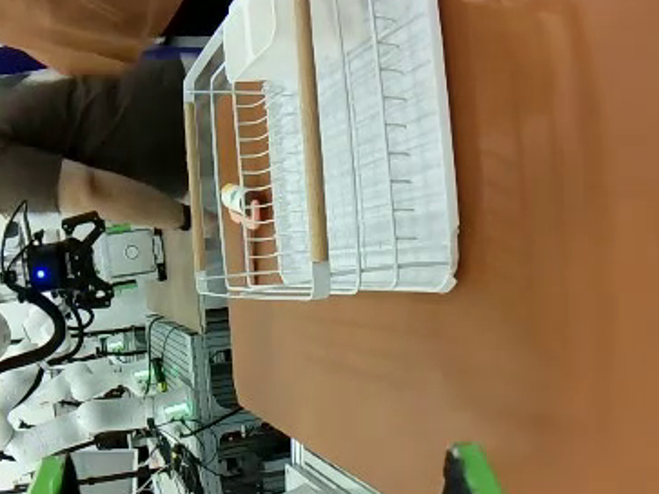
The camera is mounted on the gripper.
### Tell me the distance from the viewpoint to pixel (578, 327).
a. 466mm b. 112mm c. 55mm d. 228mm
a.

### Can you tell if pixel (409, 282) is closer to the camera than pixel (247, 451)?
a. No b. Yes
b.

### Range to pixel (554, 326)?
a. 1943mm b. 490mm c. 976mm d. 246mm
b.

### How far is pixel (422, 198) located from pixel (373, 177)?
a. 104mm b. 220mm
a.

